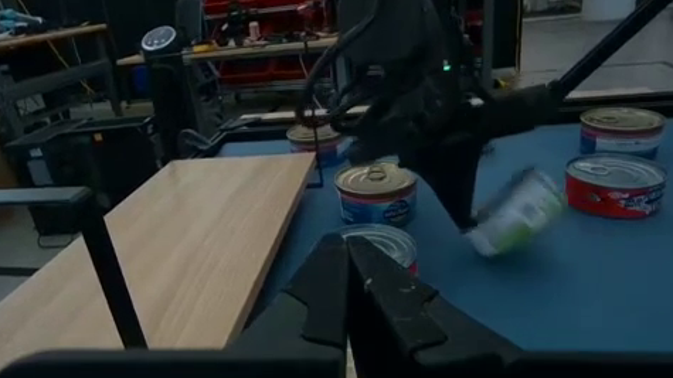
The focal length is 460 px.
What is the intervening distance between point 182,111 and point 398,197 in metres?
1.276

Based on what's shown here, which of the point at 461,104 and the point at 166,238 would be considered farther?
the point at 166,238

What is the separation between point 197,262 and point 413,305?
12.03 inches

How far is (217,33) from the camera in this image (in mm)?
3030

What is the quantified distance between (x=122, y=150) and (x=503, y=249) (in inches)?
89.53

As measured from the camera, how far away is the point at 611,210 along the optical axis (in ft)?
1.414

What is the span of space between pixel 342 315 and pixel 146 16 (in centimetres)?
424.9

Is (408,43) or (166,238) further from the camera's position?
(166,238)

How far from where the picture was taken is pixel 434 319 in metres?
0.068

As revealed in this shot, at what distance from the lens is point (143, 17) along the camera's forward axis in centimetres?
372.7

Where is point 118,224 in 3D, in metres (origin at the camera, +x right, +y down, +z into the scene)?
(-0.210, 0.034, 0.431)

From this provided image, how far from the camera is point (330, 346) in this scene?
59 mm

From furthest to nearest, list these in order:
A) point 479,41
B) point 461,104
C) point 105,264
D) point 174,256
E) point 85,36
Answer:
point 85,36
point 479,41
point 174,256
point 461,104
point 105,264

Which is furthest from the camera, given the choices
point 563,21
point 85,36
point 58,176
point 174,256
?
point 563,21

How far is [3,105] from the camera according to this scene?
9.502 ft

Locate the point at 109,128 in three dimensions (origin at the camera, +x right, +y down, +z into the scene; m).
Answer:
(-1.143, -0.307, 2.243)

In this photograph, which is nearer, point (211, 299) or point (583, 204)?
point (211, 299)

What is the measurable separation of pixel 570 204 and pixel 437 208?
0.417 feet

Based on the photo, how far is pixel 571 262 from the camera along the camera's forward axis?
1.247ft

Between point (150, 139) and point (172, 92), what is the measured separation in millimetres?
831

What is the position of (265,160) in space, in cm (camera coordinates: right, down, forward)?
(-8.6, -3.4, 55.0)

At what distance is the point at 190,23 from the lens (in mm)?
3417

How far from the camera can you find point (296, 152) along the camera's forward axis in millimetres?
627
